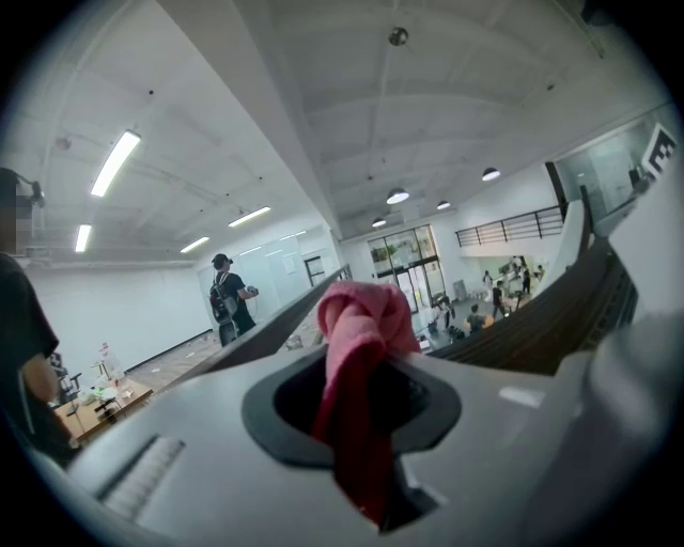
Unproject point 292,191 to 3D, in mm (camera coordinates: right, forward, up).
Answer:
(-1473, 4292, 2108)

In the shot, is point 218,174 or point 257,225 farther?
point 257,225

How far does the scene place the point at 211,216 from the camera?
12.667 feet

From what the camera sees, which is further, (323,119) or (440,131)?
(440,131)

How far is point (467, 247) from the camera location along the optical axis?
6658mm

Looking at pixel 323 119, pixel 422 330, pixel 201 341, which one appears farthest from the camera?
pixel 422 330

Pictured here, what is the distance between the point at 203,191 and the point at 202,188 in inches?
4.83

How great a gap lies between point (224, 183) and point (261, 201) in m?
1.295

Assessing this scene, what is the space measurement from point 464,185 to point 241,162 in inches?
296.04

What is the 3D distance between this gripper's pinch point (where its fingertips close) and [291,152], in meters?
1.522

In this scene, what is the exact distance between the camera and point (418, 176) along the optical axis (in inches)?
197.66

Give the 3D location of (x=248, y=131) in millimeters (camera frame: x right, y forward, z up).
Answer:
(-1588, 1994, 2228)

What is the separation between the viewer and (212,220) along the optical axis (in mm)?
4077

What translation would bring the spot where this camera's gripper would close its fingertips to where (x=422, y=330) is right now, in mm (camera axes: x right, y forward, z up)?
(3286, 5892, -2697)

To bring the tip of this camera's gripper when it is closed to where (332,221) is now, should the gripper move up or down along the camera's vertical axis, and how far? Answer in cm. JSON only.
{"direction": "up", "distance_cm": 108.6}

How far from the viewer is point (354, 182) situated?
4.728m

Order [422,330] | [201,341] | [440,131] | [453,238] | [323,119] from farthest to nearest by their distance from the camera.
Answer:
[453,238], [422,330], [201,341], [440,131], [323,119]

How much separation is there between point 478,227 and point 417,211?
9.639ft

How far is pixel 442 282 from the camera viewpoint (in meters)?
7.701

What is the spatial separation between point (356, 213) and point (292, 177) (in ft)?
13.133

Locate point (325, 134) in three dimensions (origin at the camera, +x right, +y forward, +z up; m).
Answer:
(-0.356, 2.671, 2.604)

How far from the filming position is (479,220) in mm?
5481

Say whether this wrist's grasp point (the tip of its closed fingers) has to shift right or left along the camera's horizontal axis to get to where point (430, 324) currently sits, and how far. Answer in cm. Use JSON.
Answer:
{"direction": "right", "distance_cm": 346.6}

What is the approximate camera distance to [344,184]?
15.489ft

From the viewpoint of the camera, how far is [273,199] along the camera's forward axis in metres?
4.349

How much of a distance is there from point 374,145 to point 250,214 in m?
3.420
